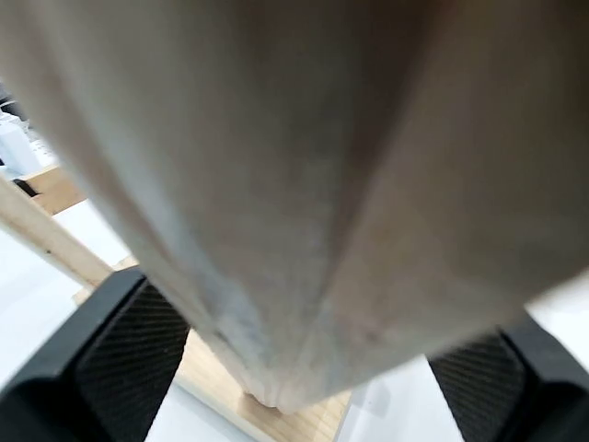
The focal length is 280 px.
Q: i need the depth for point (96, 32)
In inches, please. Digits only.
A: 3.0
Q: i need the depth for point (241, 87)
In inches, please. Digits only.
A: 2.8
Q: i need the depth for point (541, 178)
In inches, please. Digits only.
A: 2.5
Q: i need the depth for point (189, 401)
In inches, please. Digits only.
A: 8.2
Q: i need the depth for point (301, 220)
In inches, please. Digits only.
A: 2.6
